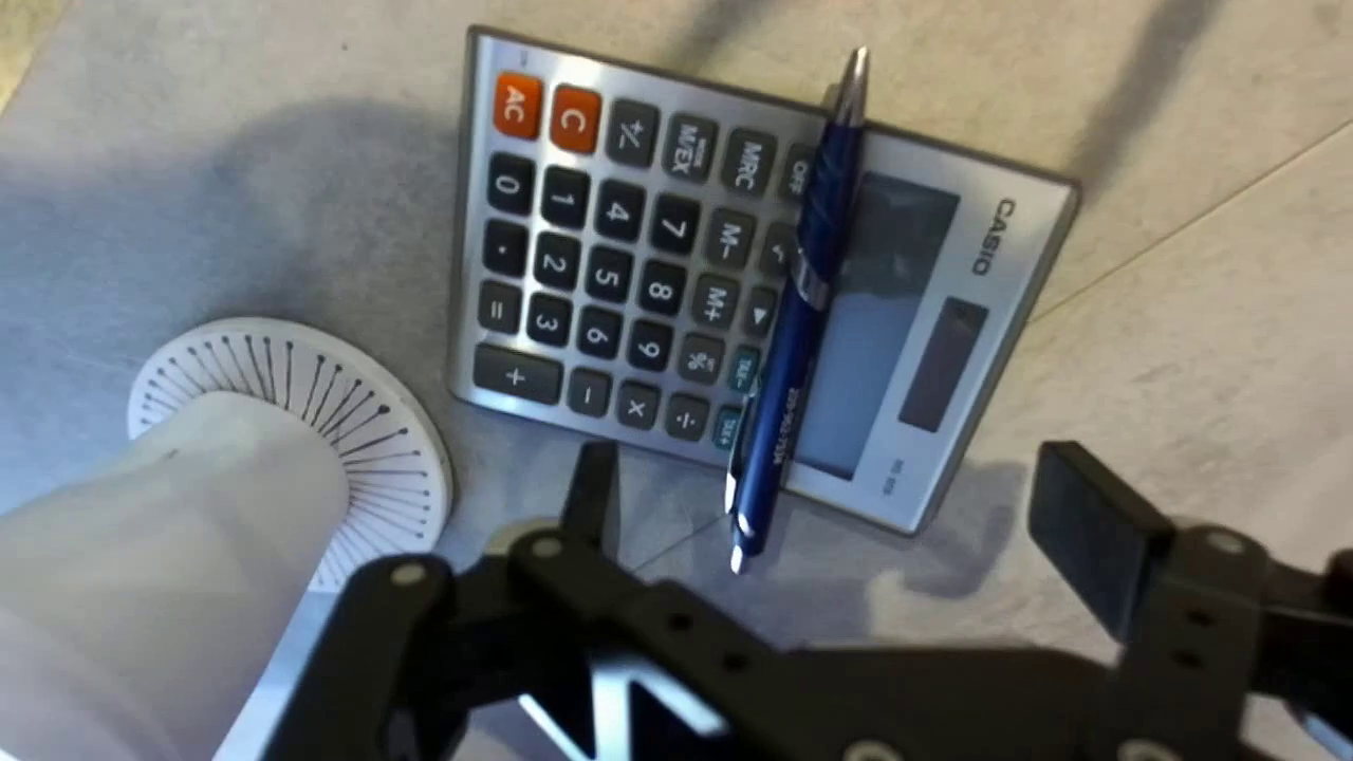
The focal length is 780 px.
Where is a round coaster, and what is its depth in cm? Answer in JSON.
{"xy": [395, 434], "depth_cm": 23.8}
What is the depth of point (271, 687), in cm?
31.1
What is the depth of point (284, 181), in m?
0.21
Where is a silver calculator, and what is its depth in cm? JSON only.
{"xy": [950, 263], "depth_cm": 17.8}
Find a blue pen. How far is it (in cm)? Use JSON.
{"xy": [799, 316], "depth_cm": 18.5}
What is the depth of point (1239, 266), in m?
0.19
